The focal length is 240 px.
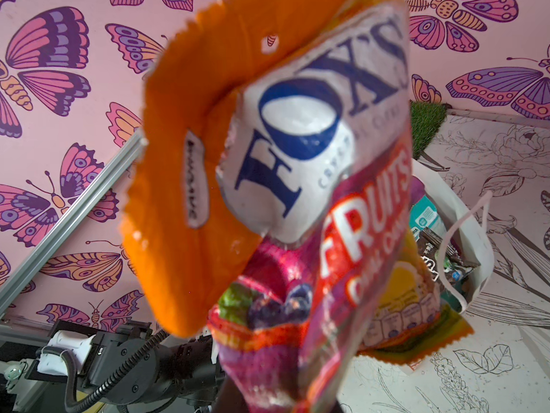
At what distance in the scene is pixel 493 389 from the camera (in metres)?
0.329

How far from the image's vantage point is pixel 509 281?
0.372 meters

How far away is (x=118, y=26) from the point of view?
464 millimetres

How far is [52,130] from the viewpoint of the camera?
47.3cm

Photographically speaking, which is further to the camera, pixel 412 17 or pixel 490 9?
pixel 412 17

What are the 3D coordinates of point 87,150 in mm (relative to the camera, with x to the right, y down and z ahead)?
(-395, -110, 513)

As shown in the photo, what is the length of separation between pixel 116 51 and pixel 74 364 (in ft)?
1.667

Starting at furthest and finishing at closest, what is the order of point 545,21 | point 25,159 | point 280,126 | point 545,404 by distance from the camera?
1. point 25,159
2. point 545,21
3. point 545,404
4. point 280,126

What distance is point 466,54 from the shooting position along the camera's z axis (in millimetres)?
482

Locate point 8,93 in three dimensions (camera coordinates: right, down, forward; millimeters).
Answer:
(-469, -186, 425)

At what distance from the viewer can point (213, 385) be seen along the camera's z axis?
2.66 inches

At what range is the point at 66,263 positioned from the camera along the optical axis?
1.876 feet

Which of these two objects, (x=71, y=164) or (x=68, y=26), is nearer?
(x=68, y=26)

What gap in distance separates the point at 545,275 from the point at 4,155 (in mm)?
918

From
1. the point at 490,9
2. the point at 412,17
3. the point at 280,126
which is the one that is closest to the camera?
the point at 280,126

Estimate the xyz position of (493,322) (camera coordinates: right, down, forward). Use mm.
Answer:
(321, 159, 360)

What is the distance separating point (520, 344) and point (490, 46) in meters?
0.465

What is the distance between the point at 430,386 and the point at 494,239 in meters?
0.243

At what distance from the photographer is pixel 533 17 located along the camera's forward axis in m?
0.375

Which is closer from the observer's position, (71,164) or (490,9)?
(490,9)

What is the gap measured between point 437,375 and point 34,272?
77.8cm

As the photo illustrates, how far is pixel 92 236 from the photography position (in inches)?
22.72

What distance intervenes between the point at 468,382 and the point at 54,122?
0.807 meters
